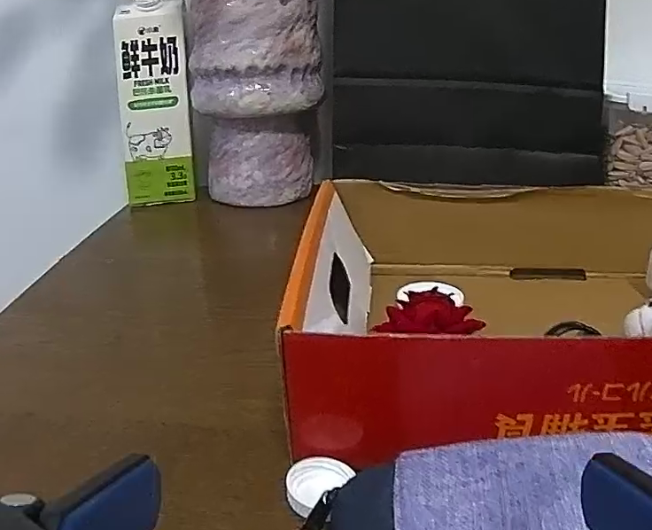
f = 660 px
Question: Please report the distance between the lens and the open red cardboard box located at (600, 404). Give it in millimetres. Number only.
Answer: 255

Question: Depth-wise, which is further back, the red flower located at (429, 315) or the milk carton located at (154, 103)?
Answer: milk carton

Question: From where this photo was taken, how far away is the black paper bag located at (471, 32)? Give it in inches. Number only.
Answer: 22.4

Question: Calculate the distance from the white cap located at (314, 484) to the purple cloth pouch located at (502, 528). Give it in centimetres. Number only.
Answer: 9.4

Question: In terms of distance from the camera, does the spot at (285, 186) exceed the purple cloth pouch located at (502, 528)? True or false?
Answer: True.

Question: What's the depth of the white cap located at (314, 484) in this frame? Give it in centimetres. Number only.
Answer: 26.0

